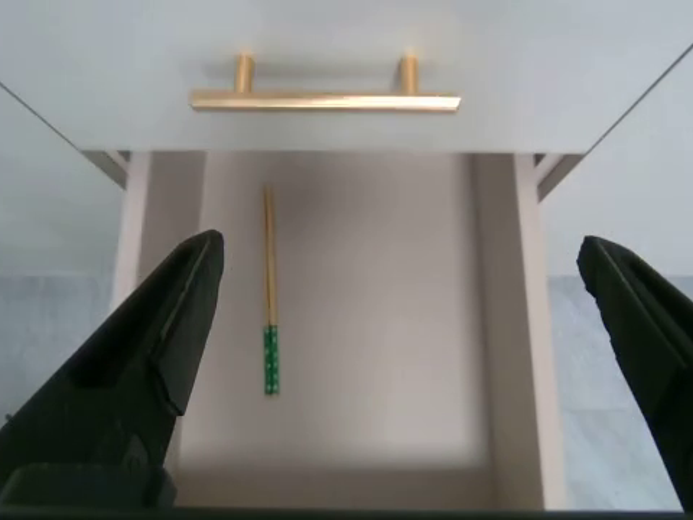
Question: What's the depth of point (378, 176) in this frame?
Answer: 0.545 meters

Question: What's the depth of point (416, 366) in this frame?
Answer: 0.507 meters

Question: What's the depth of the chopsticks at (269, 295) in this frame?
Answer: 0.529 meters

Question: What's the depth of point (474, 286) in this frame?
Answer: 0.520 meters

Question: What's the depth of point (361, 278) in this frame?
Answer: 0.529 meters

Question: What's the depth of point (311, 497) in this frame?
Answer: 0.486 meters

